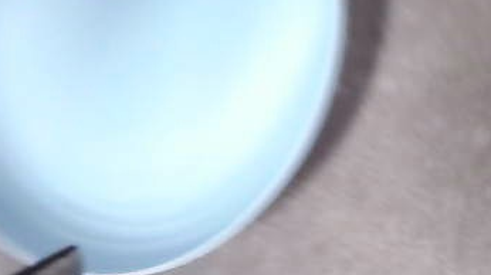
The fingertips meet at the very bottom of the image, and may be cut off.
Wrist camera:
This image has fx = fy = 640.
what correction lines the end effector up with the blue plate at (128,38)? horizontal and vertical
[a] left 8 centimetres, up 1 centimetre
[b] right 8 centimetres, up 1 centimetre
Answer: a
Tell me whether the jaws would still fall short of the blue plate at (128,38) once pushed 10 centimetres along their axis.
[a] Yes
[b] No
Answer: a
